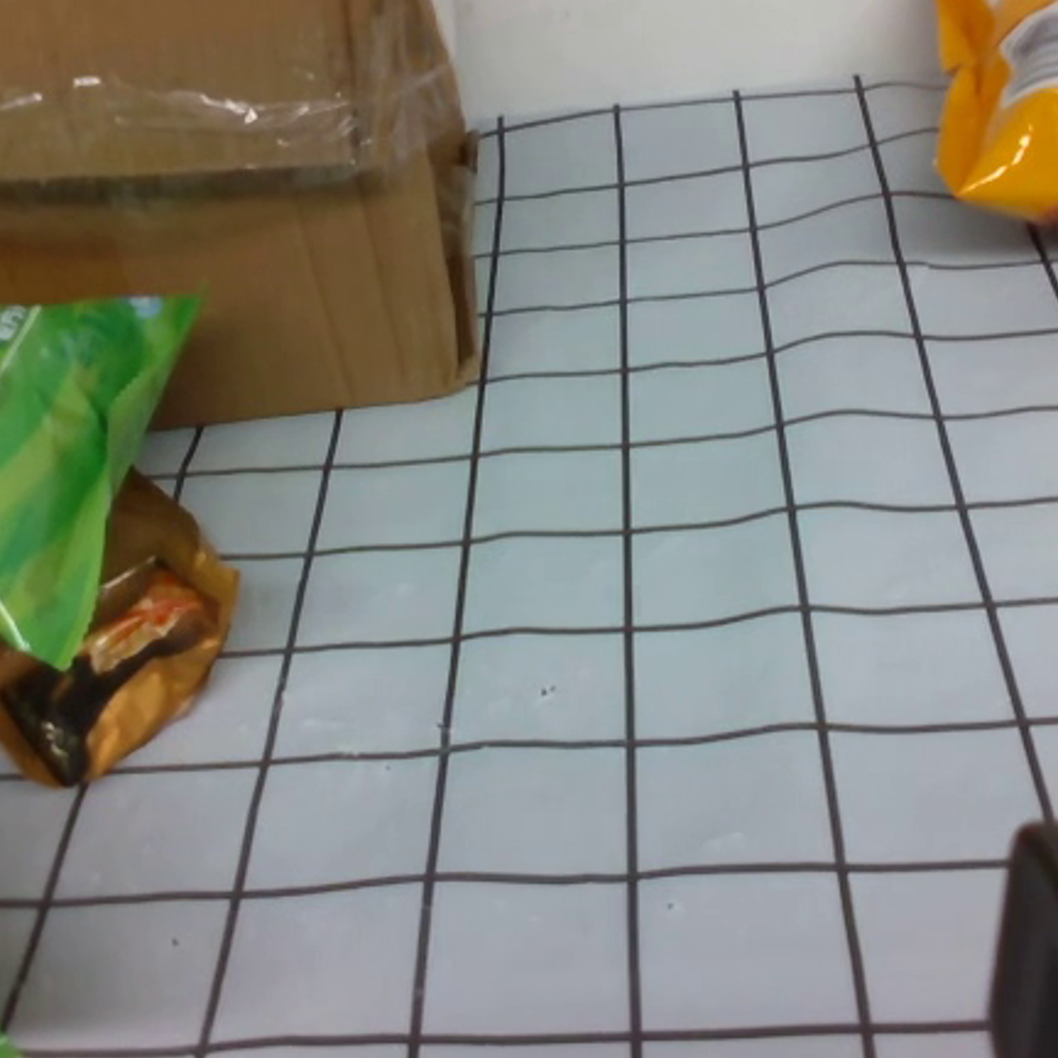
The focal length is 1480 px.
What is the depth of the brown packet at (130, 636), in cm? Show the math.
Real size ~ 8.2 cm
Opposite edges: (37, 779), (200, 531)
Apparent size = sqrt((200 - 37)**2 + (779 - 531)**2) = 297 px
Depth = focal length * real size / apparent size = 1480 * 8.2 / 297 = 40.9 cm
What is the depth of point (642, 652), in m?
0.403
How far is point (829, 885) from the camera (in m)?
0.343
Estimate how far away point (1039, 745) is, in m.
0.365
